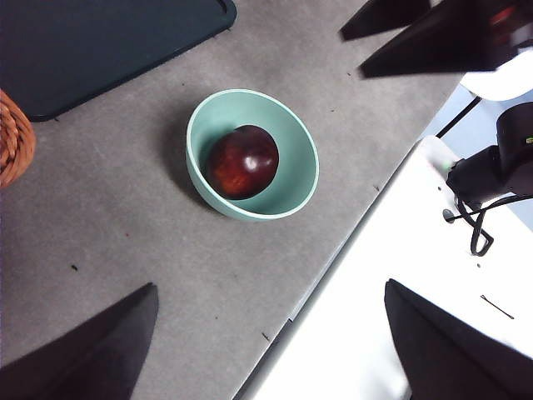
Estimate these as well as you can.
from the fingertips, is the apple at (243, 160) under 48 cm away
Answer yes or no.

Yes.

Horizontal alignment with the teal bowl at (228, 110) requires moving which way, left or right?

Left.

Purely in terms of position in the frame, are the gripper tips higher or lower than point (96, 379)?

Higher.

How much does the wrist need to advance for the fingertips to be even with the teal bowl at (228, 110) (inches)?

10 in.

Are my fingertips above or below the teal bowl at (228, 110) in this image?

Below.

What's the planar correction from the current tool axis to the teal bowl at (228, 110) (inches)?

Left 2 in; up 1 in.

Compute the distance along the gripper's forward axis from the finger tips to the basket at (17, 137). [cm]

12 cm.

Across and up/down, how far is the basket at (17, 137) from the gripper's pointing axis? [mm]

Left 156 mm; up 26 mm.

